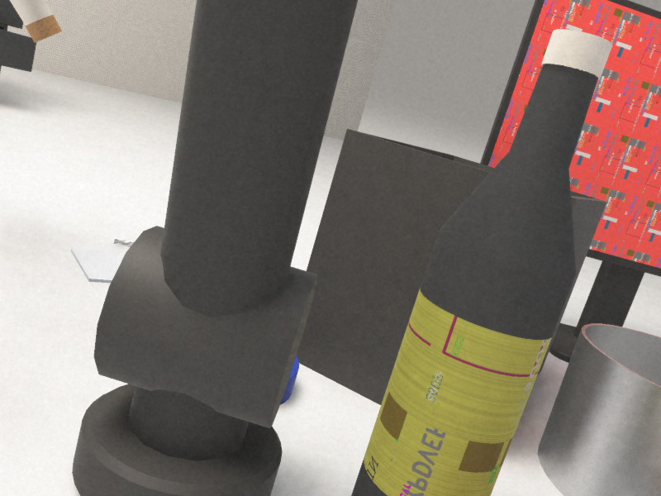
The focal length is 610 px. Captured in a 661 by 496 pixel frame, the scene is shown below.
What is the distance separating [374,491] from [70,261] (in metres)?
0.458

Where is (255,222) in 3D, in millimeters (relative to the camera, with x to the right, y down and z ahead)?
(-34, -12, 283)

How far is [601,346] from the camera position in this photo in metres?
0.575

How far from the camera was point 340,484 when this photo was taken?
408 millimetres

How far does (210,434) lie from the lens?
32.9 cm

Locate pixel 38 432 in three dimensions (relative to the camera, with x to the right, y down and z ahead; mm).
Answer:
(-176, 112, 371)

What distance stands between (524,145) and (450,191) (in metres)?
0.183

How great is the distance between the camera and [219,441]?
0.334 m

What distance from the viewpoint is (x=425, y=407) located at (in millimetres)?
326

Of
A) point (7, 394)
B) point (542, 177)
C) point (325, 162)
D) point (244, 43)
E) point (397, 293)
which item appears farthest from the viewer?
point (325, 162)

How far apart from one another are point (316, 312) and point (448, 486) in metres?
0.259

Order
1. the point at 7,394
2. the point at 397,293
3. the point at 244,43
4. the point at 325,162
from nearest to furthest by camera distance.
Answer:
the point at 244,43 < the point at 7,394 < the point at 397,293 < the point at 325,162

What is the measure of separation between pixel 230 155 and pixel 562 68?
171 millimetres

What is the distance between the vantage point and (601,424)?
1.497 feet

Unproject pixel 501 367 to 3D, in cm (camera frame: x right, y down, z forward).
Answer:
(8.7, 6.1, 31.3)

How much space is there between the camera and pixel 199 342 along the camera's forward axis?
0.994ft

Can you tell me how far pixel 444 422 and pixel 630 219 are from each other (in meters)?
0.673

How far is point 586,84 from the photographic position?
306 millimetres

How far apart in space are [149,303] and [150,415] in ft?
0.215

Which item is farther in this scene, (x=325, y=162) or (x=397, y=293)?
(x=325, y=162)

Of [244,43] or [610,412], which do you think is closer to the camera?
[244,43]

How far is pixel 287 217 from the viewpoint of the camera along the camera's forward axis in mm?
291
